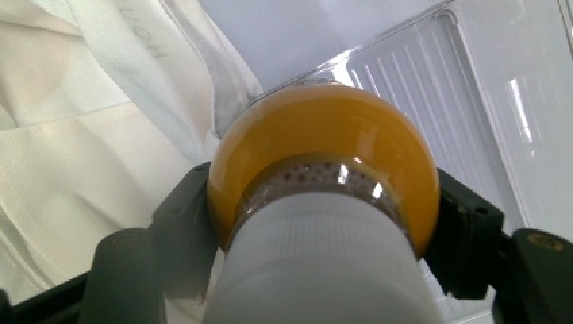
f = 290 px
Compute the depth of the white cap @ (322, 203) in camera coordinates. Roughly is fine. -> 63 mm
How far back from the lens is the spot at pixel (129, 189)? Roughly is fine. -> 246 mm
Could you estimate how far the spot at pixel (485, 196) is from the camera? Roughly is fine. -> 235 mm
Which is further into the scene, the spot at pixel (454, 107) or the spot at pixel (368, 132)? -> The spot at pixel (454, 107)
